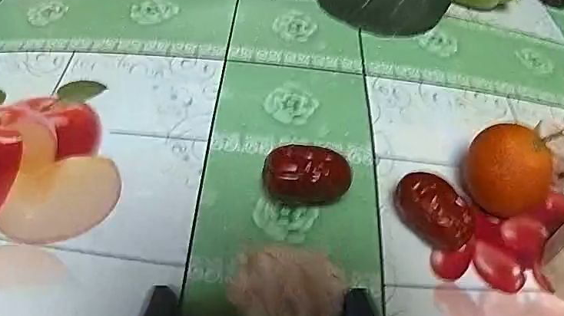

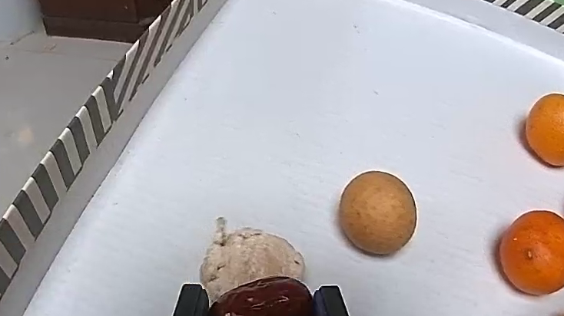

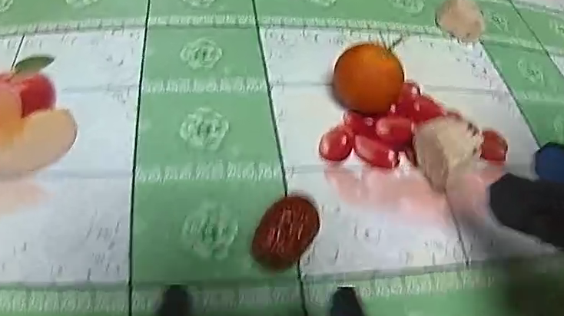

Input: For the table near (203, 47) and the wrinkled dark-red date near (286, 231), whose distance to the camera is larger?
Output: table
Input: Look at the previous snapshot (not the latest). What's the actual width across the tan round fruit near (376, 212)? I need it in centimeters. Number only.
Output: 2.7
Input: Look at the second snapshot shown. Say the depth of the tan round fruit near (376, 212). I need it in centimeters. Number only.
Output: 14.6
